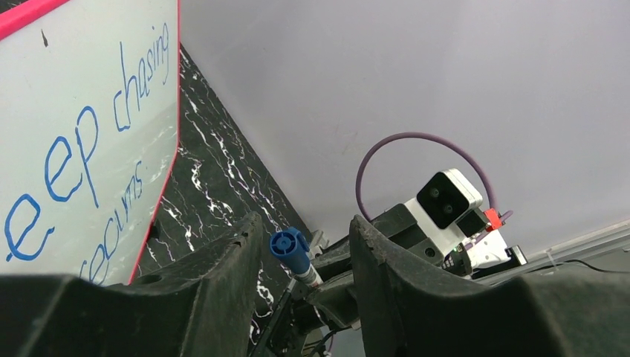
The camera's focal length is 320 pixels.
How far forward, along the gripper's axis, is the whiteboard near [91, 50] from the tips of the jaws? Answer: 0.101 m
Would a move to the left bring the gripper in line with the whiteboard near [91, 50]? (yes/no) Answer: yes
